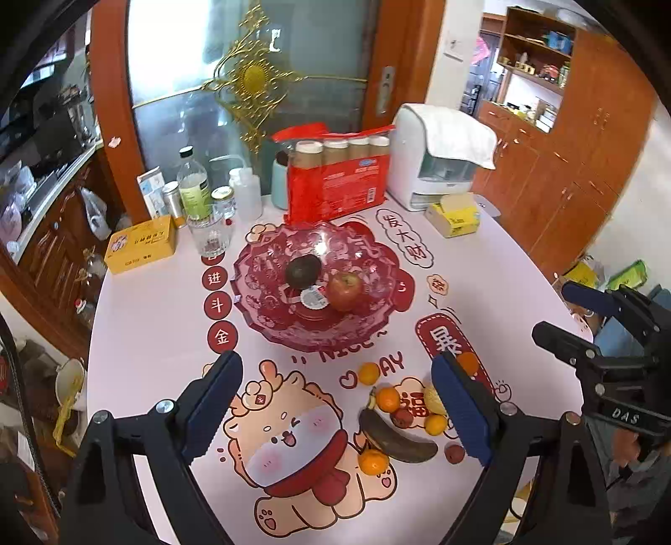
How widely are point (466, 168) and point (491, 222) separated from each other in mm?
217

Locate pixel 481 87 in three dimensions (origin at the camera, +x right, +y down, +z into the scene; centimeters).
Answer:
(156.9, -209.0, 179.3)

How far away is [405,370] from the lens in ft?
1.296

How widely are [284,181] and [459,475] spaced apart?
67.3 centimetres

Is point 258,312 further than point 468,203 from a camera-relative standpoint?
No

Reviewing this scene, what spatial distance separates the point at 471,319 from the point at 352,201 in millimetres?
386

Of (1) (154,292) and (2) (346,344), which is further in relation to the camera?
(1) (154,292)

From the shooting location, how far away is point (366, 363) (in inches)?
14.80

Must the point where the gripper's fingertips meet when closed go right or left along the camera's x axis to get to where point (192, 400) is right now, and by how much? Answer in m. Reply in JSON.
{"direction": "left", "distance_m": 0.049}

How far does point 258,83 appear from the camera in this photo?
0.445 meters

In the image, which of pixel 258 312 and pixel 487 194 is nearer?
pixel 258 312

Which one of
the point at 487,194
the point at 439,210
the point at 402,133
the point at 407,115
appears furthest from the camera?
the point at 487,194

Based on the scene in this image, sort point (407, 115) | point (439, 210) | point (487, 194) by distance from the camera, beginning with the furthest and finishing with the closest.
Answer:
point (487, 194) > point (439, 210) > point (407, 115)

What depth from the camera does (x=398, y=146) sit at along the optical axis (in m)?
0.589

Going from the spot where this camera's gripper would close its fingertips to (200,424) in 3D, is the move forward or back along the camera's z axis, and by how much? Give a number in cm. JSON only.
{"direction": "back", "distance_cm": 6.0}

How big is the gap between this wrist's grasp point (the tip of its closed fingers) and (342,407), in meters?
0.263

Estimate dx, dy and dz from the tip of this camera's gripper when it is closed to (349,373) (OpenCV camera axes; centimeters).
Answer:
(2.4, 10.4, 25.4)

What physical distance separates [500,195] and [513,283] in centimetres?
170.8

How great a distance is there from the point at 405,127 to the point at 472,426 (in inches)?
25.79

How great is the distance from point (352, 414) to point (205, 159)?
654 mm

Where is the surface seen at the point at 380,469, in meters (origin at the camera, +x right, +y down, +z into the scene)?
(0.060, 0.239, 0.268)

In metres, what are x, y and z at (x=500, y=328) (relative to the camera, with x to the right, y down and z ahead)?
(0.356, 0.094, 0.464)

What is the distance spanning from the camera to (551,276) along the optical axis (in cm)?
147.8

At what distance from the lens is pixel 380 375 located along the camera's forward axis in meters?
0.386

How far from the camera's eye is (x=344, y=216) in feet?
2.078

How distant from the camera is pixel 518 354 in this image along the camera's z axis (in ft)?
1.393

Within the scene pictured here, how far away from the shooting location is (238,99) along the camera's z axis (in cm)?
46.4
